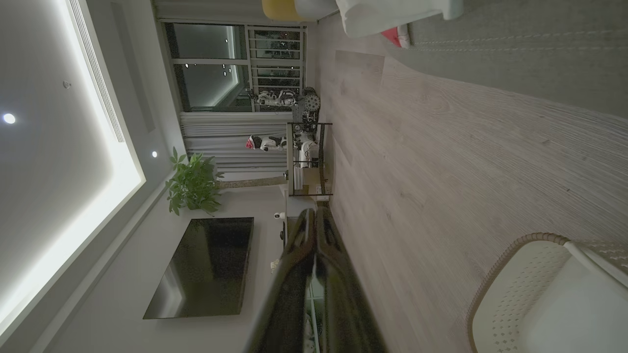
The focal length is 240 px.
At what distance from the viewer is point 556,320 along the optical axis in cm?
38.4

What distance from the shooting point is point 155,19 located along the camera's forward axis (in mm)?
2995

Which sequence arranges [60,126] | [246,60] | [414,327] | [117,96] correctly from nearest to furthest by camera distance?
[414,327] → [60,126] → [117,96] → [246,60]

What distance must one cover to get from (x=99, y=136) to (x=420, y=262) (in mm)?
3475

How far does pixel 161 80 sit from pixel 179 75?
0.412m

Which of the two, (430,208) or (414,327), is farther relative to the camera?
(414,327)

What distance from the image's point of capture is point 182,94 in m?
3.783

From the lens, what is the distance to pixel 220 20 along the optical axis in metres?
3.102

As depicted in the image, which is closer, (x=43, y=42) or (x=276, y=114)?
(x=43, y=42)

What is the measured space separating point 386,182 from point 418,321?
0.598m

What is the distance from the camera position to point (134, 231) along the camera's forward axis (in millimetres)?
2788

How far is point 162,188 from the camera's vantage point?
3.654 meters

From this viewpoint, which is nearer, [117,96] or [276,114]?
[117,96]

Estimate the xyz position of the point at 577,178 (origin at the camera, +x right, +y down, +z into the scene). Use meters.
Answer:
(0.449, 0.004, 0.402)

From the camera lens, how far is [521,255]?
37.5cm

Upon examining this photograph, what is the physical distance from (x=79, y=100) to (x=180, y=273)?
2.109 meters

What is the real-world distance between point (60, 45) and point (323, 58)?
2.605m

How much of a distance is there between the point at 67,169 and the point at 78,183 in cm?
16.9

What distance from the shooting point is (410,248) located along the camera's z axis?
0.994 m

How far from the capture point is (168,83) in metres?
3.336

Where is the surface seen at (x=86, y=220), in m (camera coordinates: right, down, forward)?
(-2.402, 0.466, 2.526)

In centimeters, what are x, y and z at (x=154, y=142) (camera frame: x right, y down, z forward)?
(-235.5, -50.2, 360.1)

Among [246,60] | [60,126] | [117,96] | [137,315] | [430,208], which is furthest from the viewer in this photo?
[246,60]
